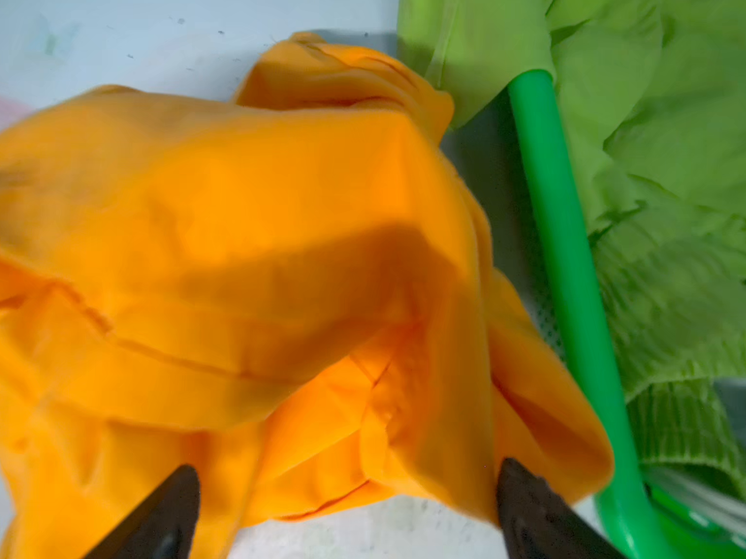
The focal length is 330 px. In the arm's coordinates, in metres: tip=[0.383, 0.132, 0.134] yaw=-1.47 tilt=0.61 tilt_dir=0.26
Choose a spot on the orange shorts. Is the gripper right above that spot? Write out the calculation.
Orange shorts: at (197, 240)
Where the gripper would land: (354, 412)
Gap right in the image ≈ -0.043 m
Gap up in the image ≈ 0.065 m
Image right, in the arm's axes = (cos(yaw), sin(yaw)) = (cos(-1.47), sin(-1.47)) = (0.101, -0.995)
Image up, in the arm's axes = (-sin(yaw), cos(yaw)) = (0.995, 0.101)
Move = gap right * image right + gap up * image up = -0.043 * (0.101, -0.995) + 0.065 * (0.995, 0.101) = (0.060, 0.049) m
New position = tip + move = (0.383, 0.132) + (0.060, 0.049) = (0.443, 0.181) m
Distance to move = sqrt(0.060^2 + 0.049^2) = 0.077 m
Lined up (within 0.02 m)? 0.077 >= 0.02, so no
